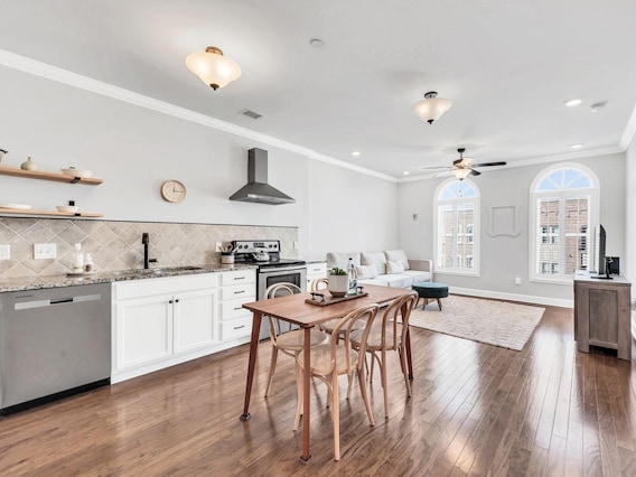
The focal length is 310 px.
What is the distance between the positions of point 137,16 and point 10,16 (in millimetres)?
887

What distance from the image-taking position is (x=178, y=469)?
1814 millimetres

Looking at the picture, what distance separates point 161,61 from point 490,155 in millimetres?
5367

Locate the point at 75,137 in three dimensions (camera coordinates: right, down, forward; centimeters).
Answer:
(-231, -97, 310)

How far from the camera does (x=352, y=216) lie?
672 centimetres

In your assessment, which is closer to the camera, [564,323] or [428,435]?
[428,435]

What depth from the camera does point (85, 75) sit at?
3038 mm

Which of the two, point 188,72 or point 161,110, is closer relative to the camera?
point 188,72

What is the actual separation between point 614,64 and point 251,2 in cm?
306

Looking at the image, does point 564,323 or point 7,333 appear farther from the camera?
point 564,323

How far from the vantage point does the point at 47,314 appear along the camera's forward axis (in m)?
2.50

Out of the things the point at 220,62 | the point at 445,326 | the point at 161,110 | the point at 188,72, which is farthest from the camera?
the point at 445,326

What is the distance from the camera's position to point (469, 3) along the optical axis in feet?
6.49

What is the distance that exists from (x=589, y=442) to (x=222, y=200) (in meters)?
4.17

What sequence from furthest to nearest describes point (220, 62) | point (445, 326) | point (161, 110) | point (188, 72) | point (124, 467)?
point (445, 326), point (161, 110), point (188, 72), point (220, 62), point (124, 467)

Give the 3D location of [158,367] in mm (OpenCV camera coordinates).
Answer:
(-1579, 1287, 3187)

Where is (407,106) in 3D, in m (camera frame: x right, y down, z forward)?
(1.03, -1.51, 3.57)

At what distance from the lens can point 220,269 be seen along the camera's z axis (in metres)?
3.58

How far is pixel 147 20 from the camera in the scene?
2.22 m

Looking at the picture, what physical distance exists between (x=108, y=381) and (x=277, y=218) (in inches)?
112

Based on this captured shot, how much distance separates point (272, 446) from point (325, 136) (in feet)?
12.8

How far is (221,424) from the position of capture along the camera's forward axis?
2241mm

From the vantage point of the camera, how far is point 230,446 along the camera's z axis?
2011 millimetres
